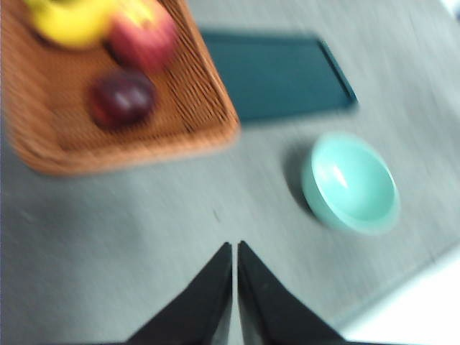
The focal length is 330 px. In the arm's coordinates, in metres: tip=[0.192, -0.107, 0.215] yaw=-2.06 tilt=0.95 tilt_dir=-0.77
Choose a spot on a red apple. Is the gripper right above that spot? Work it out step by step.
Red apple: at (142, 38)
Where the gripper would land: (153, 318)
Offset right in the picture ≈ -0.053 m
Offset up in the picture ≈ 0.244 m
Picture right, in the arm's axes = (cos(yaw), sin(yaw)) = (cos(-2.06), sin(-2.06)) = (-0.470, -0.883)
Picture up, in the arm's axes = (-sin(yaw), cos(yaw)) = (0.883, -0.470)
Move = offset right * picture right + offset up * picture up = -0.053 * (-0.470, -0.883) + 0.244 * (0.883, -0.470) = (0.240, -0.068) m
New position = tip + move = (0.192, -0.107) + (0.240, -0.068) = (0.432, -0.175) m
Distance to move = sqrt(0.240^2 + (-0.068)^2) = 0.249 m
Lined up (within 0.02 m)? 0.249 >= 0.02, so no
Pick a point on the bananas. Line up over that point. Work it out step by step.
Bananas: at (70, 21)
Where the gripper would land: (153, 318)
Offset right in the picture ≈ -0.121 m
Offset up in the picture ≈ 0.251 m
Picture right, in the arm's axes = (cos(yaw), sin(yaw)) = (cos(-2.06), sin(-2.06)) = (-0.470, -0.883)
Picture up, in the arm's axes = (-sin(yaw), cos(yaw)) = (0.883, -0.470)
Move = offset right * picture right + offset up * picture up = -0.121 * (-0.470, -0.883) + 0.251 * (0.883, -0.470) = (0.279, -0.011) m
New position = tip + move = (0.192, -0.107) + (0.279, -0.011) = (0.471, -0.118) m
Distance to move = sqrt(0.279^2 + (-0.011)^2) = 0.279 m
Lined up already (within 0.02 m)? 0.279 >= 0.02, so no
